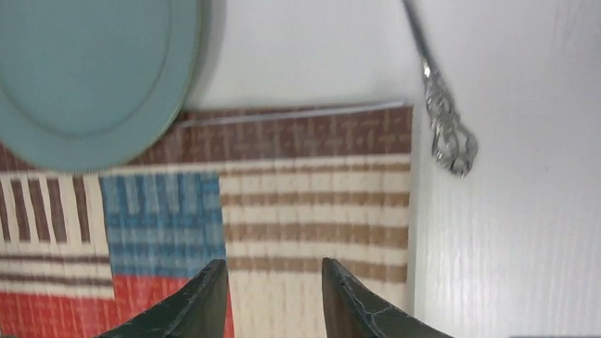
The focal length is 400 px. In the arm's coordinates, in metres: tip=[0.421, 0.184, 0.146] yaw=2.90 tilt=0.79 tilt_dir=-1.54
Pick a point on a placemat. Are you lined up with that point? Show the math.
Placemat: pixel (266, 190)
Going straight down, the gripper lands at: (324, 221)
Gap right in the image ≈ -0.041 m
Gap up in the image ≈ 0.020 m
Image right, in the arm's axes = (cos(yaw), sin(yaw)) = (cos(2.90), sin(2.90)) = (-0.971, 0.239)
Image up, in the arm's axes = (-sin(yaw), cos(yaw)) = (-0.239, -0.971)
Move = gap right × image right + gap up × image up = -0.041 × (-0.971, 0.239) + 0.020 × (-0.239, -0.971) = (0.035, -0.029) m
Target = tip + move = (0.421, 0.184) + (0.035, -0.029) = (0.456, 0.155) m
Length of the move = √(0.035² + (-0.029)²) = 0.045 m
Lined up (within 0.02 m)? 0.045 ≥ 0.02, so no
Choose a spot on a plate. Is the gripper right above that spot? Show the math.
Plate: pixel (75, 63)
Going straight down, the gripper lands at: (324, 221)
Gap right in the image ≈ -0.191 m
Gap up in the image ≈ 0.115 m
Image right, in the arm's axes = (cos(yaw), sin(yaw)) = (cos(2.90), sin(2.90)) = (-0.971, 0.239)
Image up, in the arm's axes = (-sin(yaw), cos(yaw)) = (-0.239, -0.971)
Move = gap right × image right + gap up × image up = -0.191 × (-0.971, 0.239) + 0.115 × (-0.239, -0.971) = (0.158, -0.157) m
Target = tip + move = (0.421, 0.184) + (0.158, -0.157) = (0.579, 0.027) m
Length of the move = √(0.158² + (-0.157)²) = 0.223 m
Lined up (within 0.02 m)? 0.223 ≥ 0.02, so no
